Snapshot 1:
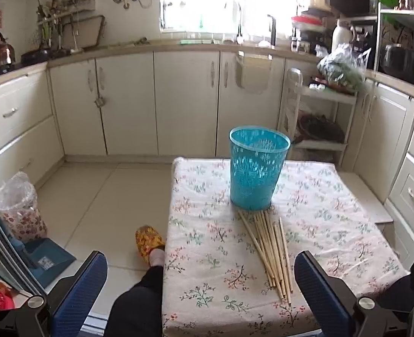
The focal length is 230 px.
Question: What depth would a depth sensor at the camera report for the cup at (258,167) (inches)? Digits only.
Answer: 17.9

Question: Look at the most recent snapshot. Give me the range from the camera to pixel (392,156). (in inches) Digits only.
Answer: 30.1

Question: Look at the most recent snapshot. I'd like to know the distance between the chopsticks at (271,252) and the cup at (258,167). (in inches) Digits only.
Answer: 6.5

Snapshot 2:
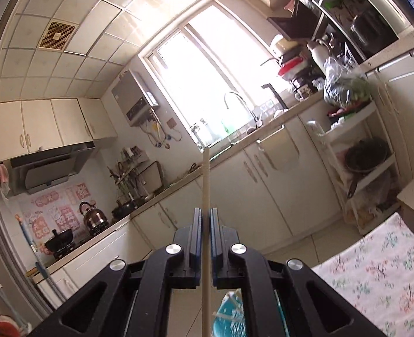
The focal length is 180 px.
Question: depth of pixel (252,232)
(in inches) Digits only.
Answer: 43.3

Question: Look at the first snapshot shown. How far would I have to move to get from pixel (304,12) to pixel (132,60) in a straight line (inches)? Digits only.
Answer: 47.5

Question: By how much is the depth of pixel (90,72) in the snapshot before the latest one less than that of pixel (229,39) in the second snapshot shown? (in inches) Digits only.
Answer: 7.8

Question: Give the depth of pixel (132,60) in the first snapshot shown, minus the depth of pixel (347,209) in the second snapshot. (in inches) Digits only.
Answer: 18.2

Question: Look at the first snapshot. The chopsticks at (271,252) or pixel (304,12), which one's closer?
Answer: chopsticks at (271,252)

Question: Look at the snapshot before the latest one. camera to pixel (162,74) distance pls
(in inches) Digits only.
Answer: 48.5

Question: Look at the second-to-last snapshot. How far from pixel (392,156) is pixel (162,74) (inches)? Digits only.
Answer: 48.5

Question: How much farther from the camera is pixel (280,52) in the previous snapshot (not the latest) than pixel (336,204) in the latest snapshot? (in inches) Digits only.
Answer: 10.6

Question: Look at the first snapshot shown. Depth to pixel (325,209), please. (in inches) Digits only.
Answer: 20.7

